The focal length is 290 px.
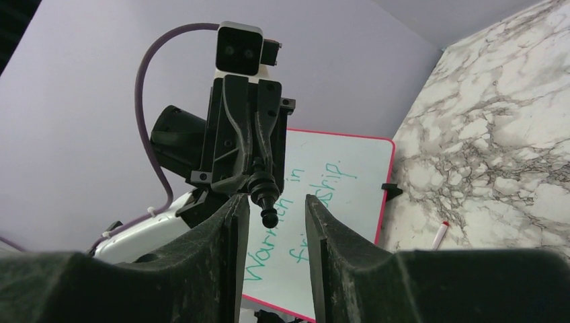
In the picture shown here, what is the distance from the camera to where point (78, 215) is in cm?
72.5

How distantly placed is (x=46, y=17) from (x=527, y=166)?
38.71 inches

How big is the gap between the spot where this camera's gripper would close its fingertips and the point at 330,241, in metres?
0.07

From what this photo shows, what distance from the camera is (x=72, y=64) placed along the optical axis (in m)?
0.69

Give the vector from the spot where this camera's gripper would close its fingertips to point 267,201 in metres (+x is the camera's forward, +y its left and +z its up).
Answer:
(0.002, 0.005, -0.001)

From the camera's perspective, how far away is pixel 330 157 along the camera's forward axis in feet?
2.23

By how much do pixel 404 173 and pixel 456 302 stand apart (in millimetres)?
635

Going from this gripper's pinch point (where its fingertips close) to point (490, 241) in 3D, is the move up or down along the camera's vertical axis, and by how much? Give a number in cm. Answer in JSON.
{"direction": "down", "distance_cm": 7.9}

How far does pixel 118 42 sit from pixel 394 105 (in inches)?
28.71

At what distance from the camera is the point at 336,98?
78.8cm

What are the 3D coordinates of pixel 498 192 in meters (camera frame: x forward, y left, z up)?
(0.387, -0.284, -0.040)

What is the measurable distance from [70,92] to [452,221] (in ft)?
2.79

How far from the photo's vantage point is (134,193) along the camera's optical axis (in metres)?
0.73

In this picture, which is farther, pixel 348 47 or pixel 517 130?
pixel 348 47

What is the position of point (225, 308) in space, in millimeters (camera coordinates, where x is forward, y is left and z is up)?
(88, 19, -44)

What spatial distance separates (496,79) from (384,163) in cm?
25.1

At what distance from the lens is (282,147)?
0.874ft

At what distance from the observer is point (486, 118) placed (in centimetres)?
47.9

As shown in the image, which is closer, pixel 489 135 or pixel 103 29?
pixel 489 135

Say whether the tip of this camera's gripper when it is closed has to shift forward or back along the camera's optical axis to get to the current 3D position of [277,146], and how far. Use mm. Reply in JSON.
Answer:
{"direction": "forward", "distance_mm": 112}

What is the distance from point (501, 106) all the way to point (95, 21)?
34.21 inches

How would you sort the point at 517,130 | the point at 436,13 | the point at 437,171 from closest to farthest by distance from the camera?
the point at 517,130, the point at 437,171, the point at 436,13

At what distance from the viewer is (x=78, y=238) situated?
2.403ft

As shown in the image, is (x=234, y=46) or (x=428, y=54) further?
(x=428, y=54)

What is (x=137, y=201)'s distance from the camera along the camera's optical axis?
737 mm

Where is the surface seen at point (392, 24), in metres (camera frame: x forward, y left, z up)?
(0.787, -0.287, 0.376)

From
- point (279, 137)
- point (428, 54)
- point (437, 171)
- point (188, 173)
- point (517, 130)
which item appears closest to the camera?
point (279, 137)
